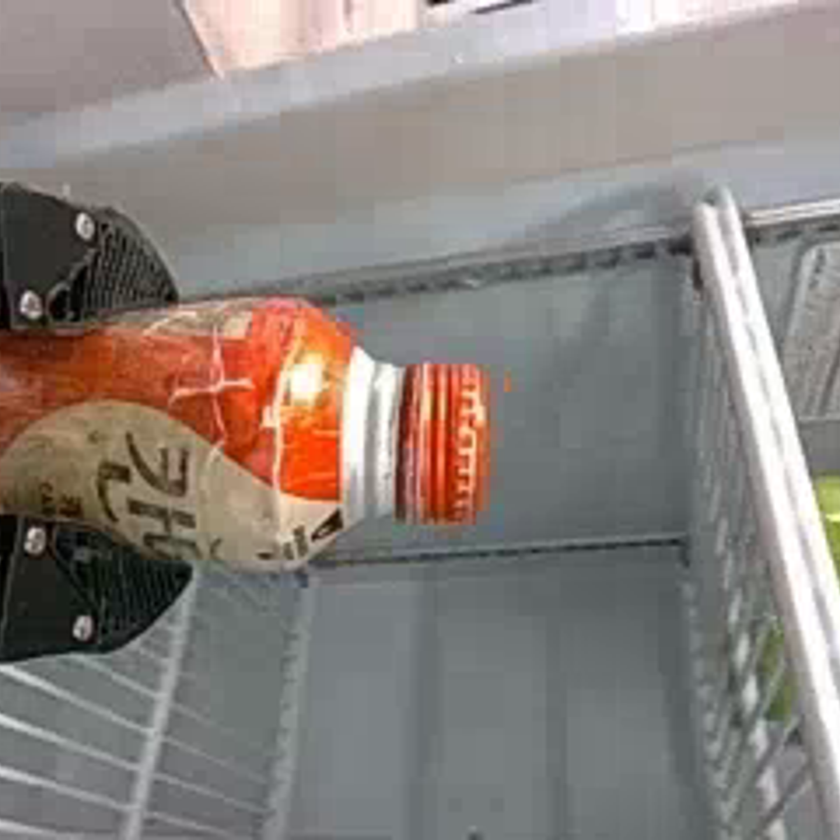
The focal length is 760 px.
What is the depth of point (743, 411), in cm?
21.7
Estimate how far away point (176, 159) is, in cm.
30.1
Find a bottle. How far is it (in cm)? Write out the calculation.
Pixel: (201, 428)
Endpoints: (182, 306), (182, 558)
Size in the image = 558 - 306 = 252 px
Real size ≈ 4.9 cm
Distance = focal length × real size / size in the image = 760 × 4.9 / 252 = 14.8 cm
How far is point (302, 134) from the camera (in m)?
0.287
